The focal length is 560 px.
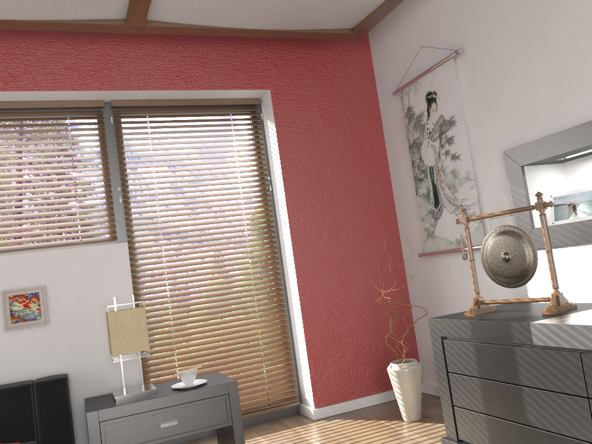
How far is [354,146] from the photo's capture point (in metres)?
3.81

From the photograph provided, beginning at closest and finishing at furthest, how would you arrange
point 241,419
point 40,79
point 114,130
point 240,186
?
point 241,419, point 40,79, point 114,130, point 240,186

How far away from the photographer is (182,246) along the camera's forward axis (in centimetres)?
348

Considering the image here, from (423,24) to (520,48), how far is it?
0.82 metres

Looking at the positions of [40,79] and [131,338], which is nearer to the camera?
[131,338]

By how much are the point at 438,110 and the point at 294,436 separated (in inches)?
80.8

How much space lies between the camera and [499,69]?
2847 mm

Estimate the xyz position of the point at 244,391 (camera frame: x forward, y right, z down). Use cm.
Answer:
(350, -32, 106)

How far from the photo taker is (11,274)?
9.36 ft

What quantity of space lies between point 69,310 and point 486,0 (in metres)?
2.70

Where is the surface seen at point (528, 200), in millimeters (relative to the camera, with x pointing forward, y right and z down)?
(2740, 1138, -105)

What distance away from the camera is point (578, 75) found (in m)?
2.42

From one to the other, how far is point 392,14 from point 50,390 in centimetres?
299

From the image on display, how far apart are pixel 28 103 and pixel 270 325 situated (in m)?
1.97

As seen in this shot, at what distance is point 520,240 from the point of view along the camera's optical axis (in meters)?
2.39

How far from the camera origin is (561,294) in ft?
7.48

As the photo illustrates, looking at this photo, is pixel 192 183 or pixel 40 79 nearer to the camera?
pixel 40 79

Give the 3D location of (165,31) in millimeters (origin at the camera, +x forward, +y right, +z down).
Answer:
(3183, -744, -1081)

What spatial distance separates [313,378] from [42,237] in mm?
1809

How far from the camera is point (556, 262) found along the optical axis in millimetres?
2632

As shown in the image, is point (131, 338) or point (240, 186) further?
point (240, 186)

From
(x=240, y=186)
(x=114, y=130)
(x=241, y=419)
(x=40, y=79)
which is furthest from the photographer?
(x=240, y=186)

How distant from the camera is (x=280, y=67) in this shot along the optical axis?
3.68 m
